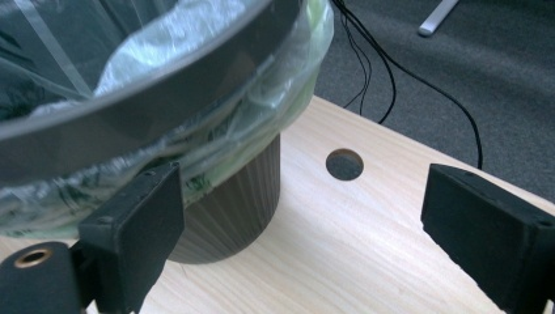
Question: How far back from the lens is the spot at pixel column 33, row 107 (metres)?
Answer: 0.227 metres

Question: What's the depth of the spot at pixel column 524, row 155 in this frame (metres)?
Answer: 1.046 metres

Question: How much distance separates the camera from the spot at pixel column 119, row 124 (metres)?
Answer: 0.087 metres

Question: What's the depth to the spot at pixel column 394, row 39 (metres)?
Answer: 1.409 metres

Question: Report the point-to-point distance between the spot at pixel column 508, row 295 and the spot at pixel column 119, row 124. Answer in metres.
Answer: 0.113 metres

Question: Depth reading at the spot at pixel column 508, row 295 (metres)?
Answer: 0.066 metres

